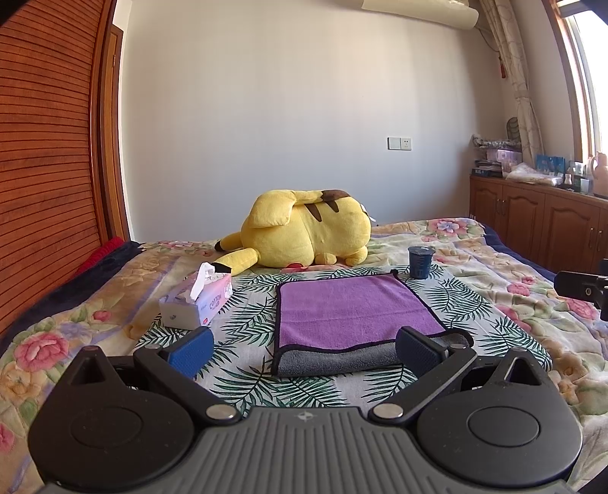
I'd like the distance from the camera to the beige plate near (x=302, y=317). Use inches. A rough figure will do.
I don't see the beige plate anywhere in the frame.
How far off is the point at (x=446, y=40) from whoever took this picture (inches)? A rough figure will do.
approximately 53 inches
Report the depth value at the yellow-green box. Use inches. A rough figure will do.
This photo doesn't show any yellow-green box.
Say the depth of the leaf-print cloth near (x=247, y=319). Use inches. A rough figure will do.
approximately 19 inches
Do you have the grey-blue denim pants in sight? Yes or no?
no
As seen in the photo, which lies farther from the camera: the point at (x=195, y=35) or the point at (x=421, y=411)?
the point at (x=195, y=35)
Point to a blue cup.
(x=421, y=262)
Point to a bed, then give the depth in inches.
(x=494, y=273), 26 inches
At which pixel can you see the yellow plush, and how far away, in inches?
(x=304, y=233), 30 inches
